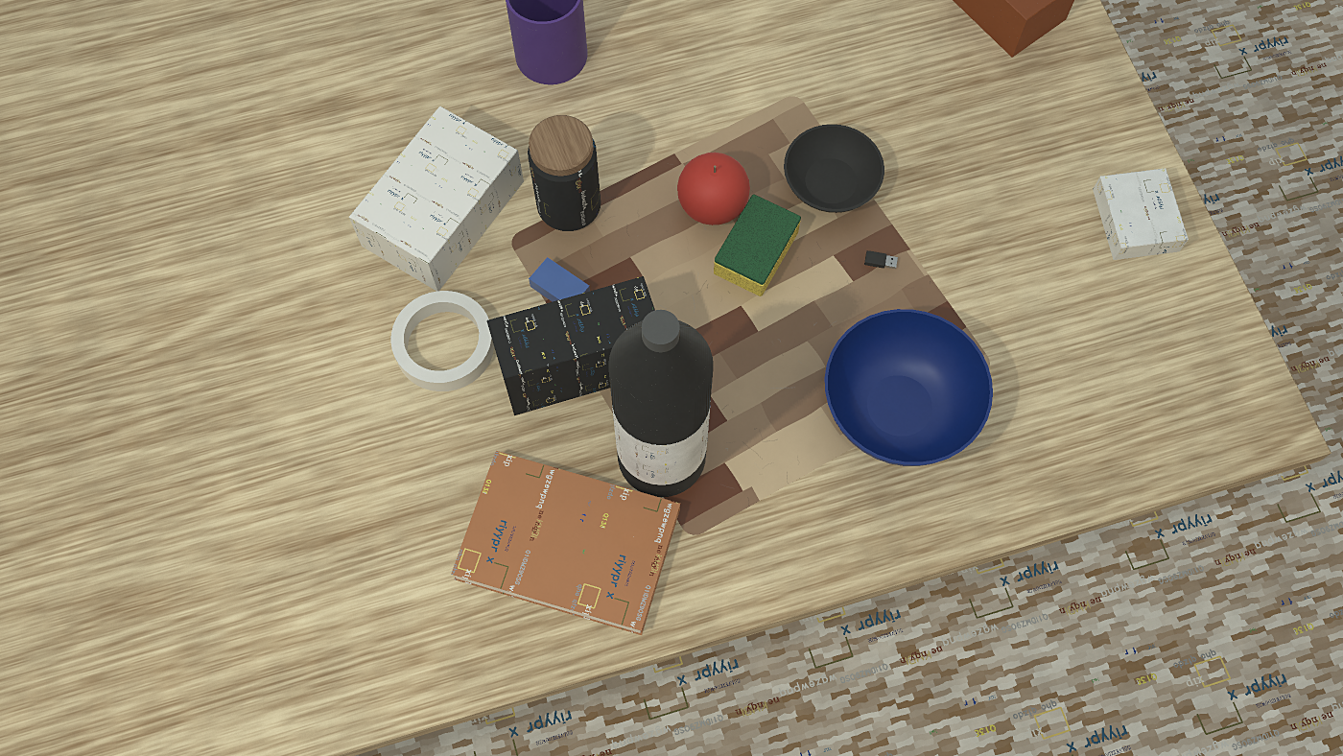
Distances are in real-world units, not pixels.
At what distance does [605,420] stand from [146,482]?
45.6cm

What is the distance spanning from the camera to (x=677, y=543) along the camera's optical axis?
4.387ft

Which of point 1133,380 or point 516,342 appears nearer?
point 516,342

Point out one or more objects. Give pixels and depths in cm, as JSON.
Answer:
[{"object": "jar", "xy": [564, 173], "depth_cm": 135.2}, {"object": "plug", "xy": [880, 260], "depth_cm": 144.4}]

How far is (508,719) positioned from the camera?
6.919 feet

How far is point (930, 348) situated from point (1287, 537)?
1.14 m

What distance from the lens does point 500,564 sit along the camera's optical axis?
1.31 m

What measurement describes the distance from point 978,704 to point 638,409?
119.8 centimetres

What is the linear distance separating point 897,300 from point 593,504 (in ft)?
1.26

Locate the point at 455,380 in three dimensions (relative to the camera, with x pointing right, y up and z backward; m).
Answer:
(-0.216, -0.002, -1.375)

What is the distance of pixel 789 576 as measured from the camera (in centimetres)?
132.5

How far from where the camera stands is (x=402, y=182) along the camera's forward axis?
141.0 cm

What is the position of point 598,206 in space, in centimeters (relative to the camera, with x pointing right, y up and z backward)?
(-7.7, 18.0, -145.3)

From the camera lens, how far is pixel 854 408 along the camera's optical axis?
4.531ft

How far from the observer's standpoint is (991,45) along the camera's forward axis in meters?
1.55

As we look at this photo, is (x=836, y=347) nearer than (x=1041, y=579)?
Yes

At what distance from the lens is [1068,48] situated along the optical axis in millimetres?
1553
